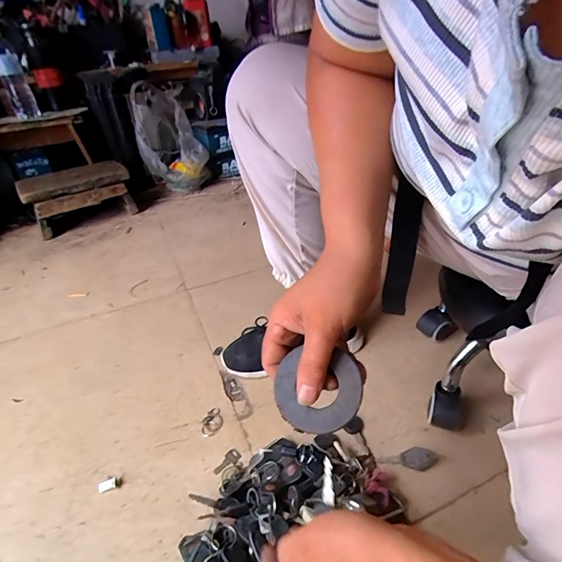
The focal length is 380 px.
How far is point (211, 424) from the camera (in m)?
0.569
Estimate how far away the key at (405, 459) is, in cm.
50.1
